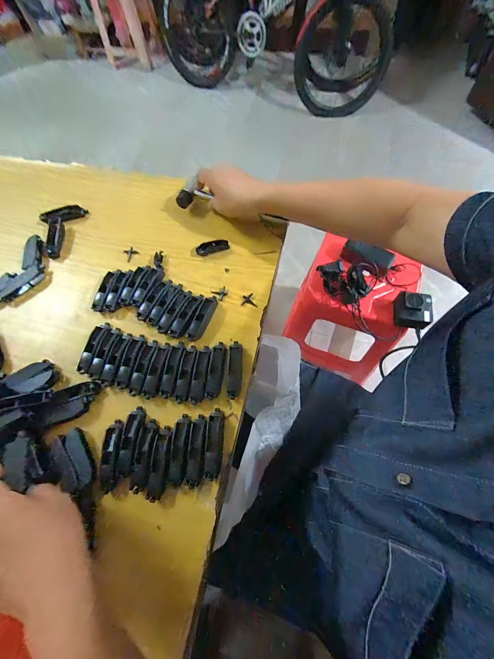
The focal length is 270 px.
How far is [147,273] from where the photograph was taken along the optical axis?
0.41 metres

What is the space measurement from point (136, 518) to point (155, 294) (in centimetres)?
27.2

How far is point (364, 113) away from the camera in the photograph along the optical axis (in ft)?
5.92

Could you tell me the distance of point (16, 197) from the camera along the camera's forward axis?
0.51 meters

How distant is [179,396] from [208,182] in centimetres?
31.4

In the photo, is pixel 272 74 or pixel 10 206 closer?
pixel 10 206

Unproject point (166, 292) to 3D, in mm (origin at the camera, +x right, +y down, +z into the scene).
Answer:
(-116, -53, 391)

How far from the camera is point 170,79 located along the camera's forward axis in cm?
210.4

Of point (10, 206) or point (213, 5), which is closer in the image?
point (10, 206)

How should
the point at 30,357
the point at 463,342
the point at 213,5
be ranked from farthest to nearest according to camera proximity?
1. the point at 213,5
2. the point at 30,357
3. the point at 463,342

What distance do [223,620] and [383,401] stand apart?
1.296 feet

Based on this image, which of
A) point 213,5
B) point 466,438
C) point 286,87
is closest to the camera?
point 466,438

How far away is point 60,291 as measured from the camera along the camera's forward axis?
419mm

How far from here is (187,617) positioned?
0.797 feet

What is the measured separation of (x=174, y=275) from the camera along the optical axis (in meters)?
0.42

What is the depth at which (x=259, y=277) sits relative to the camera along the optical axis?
1.335 feet

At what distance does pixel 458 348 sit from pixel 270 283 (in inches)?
9.72

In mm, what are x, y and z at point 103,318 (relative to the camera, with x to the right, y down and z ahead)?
(-208, -16, 394)

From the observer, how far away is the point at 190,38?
1.86 metres

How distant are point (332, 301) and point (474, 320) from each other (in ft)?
1.68

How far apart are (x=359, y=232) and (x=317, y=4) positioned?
2039mm

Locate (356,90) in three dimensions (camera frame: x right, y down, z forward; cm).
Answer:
(78.6, -171.4, 195.4)

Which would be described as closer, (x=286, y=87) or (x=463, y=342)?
(x=463, y=342)
